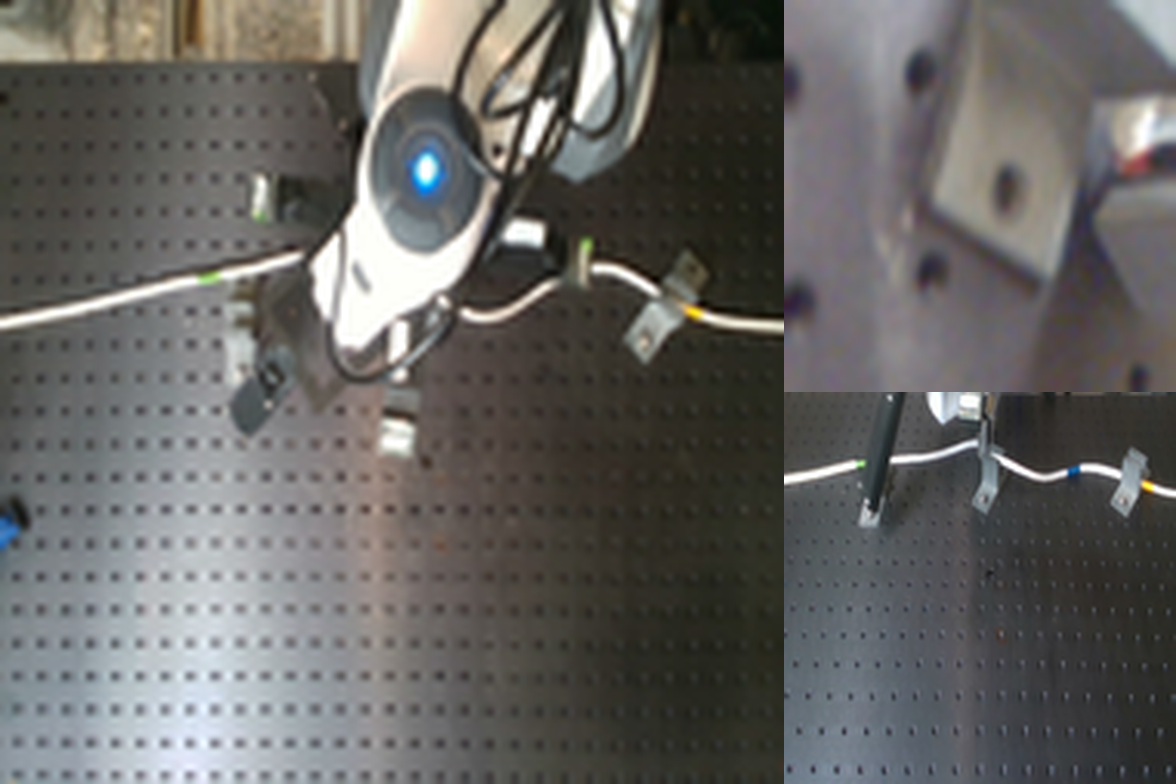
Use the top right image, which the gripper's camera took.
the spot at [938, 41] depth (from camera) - 12.9 cm.
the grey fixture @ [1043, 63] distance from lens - 13.9 cm.
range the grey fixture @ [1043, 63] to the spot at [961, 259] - 3.0 cm.
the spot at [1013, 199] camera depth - 14.0 cm.
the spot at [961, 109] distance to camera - 12.8 cm.
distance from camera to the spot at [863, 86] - 12.1 cm.
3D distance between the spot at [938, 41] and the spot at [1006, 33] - 1.2 cm.
